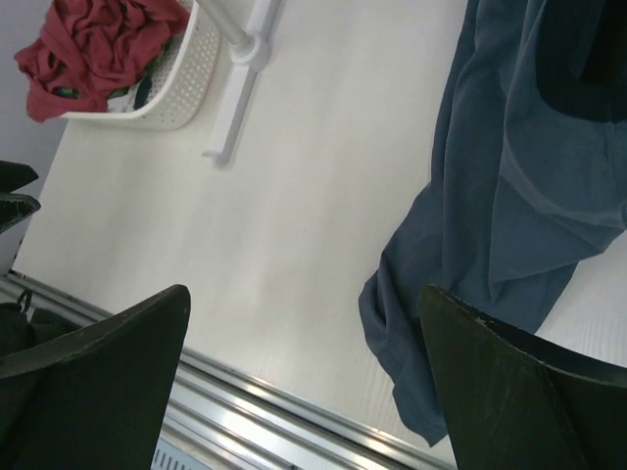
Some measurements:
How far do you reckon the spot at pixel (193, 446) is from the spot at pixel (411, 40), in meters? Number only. 0.579
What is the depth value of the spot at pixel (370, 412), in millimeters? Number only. 399
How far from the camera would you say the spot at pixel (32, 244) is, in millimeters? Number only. 714
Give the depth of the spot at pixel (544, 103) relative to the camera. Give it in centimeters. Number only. 19.3
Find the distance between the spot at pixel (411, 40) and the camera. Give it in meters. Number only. 0.480
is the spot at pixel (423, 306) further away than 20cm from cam No.
